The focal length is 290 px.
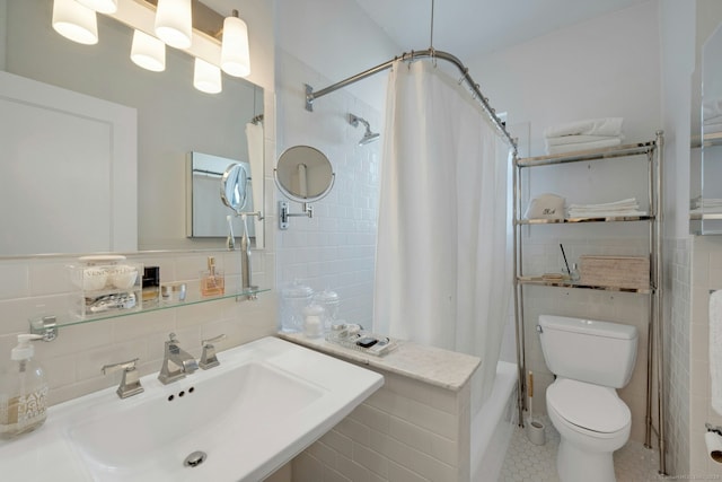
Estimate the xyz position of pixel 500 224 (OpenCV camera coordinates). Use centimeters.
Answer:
(87, -11, 180)

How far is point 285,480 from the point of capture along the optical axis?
128cm

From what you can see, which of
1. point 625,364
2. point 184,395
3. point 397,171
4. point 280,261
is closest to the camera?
point 184,395

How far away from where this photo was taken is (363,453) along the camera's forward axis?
1059 mm

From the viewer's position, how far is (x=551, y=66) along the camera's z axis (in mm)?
2057

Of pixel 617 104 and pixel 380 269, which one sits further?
pixel 617 104

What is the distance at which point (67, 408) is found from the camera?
28.5 inches

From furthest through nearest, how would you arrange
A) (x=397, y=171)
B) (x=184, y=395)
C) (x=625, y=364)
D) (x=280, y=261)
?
(x=625, y=364) > (x=280, y=261) > (x=397, y=171) > (x=184, y=395)

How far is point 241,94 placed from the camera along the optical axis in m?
1.17

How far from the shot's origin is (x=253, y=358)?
1023 mm

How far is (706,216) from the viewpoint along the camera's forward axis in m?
1.06

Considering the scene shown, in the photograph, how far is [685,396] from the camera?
1304mm

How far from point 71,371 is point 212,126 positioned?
866 mm

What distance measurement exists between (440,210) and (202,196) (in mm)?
891

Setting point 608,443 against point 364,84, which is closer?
point 608,443

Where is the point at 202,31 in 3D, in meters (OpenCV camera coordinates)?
(-0.58, -0.77, 1.05)

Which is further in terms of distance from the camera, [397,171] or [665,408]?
[665,408]

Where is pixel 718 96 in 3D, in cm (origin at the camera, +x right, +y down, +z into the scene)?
(126, -51, 102)

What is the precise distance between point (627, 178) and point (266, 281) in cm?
227

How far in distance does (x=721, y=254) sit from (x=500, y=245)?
0.86m

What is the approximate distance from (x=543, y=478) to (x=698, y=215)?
148 cm

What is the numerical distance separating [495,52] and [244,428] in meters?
2.84

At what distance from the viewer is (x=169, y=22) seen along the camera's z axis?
0.88 m
